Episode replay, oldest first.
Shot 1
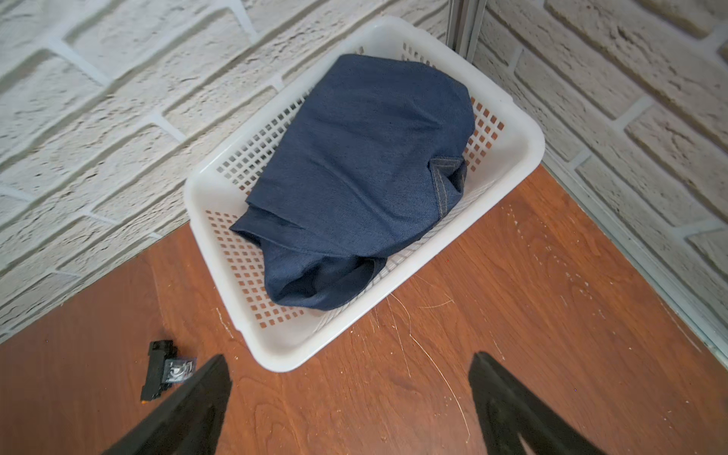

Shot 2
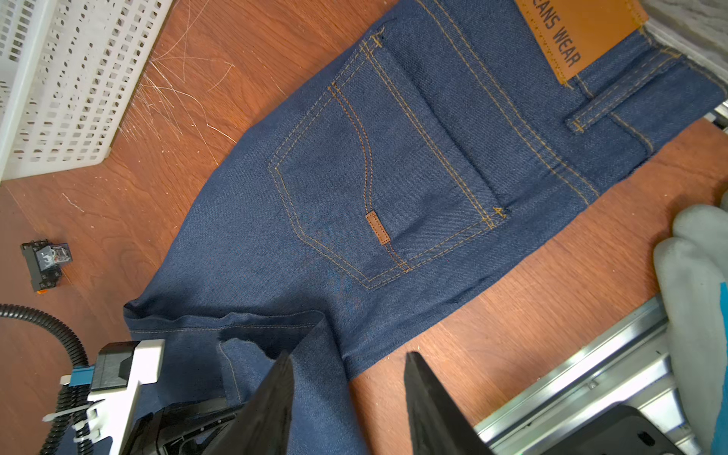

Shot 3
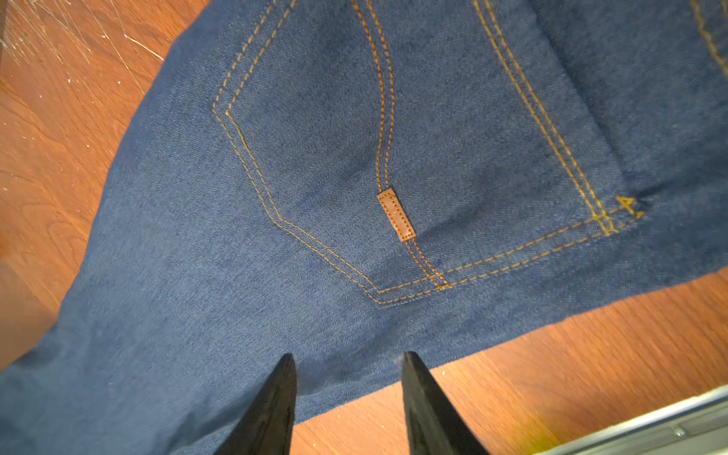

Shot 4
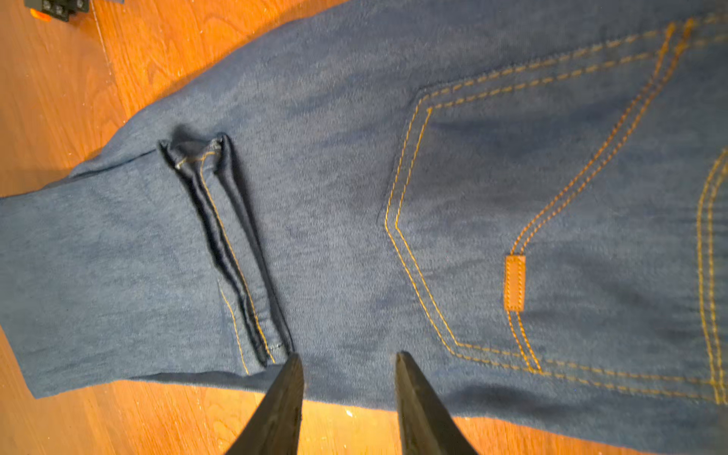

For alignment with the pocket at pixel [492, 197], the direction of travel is right.
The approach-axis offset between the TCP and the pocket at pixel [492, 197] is 5.8 cm.
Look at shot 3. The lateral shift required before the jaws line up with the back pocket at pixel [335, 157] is 0.6 cm left.
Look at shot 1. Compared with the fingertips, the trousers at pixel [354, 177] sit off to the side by 1.0 cm right.
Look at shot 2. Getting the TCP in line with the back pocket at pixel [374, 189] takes 2.4 cm right and 1.3 cm up.
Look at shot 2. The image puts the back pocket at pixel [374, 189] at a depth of 21.9 cm.
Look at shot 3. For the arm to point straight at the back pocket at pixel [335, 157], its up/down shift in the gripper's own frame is 5.5 cm up.
